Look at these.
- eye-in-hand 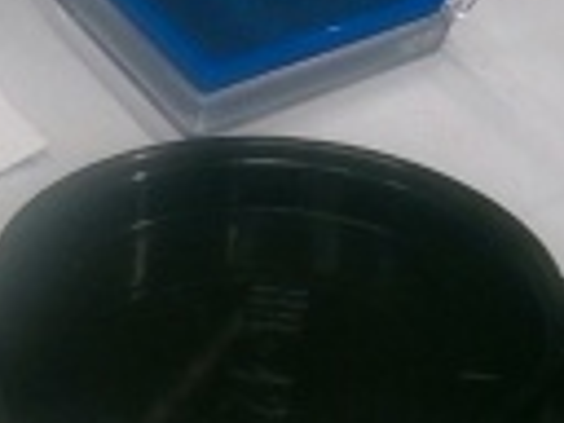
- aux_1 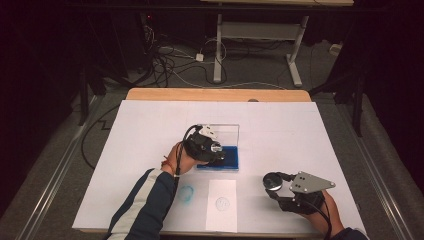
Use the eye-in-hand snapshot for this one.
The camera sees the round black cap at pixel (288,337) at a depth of 9 centimetres.
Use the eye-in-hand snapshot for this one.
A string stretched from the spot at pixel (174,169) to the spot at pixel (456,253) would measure 3 centimetres.
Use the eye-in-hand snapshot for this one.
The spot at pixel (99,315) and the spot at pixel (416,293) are 3 centimetres apart.
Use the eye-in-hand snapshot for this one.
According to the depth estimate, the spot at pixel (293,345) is 9 centimetres from the camera.
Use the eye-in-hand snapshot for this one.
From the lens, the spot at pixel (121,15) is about 23 centimetres away.
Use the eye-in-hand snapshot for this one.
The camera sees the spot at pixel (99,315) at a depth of 9 centimetres.
